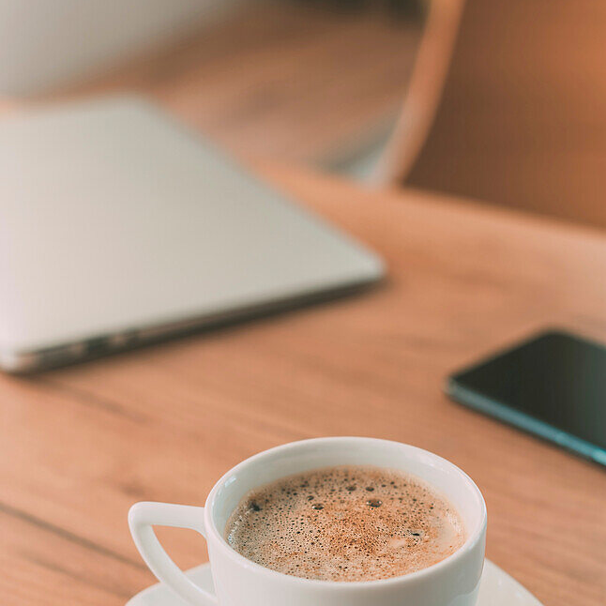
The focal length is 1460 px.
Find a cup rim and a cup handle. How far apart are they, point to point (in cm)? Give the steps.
Cup rim: at (346, 584), depth ≈ 43.5 cm
Cup handle: at (159, 553), depth ≈ 49.3 cm
Difference across the image ≈ 6.3 cm
Depth difference = 49.3 - 43.5 = 5.8 cm
Total distance = sqrt(difference across the image^2 + depth difference^2) = sqrt(6.3^2 + 5.8^2) = 8.6 cm
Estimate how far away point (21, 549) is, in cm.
57.9
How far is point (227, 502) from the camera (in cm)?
48.5
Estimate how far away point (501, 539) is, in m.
0.579
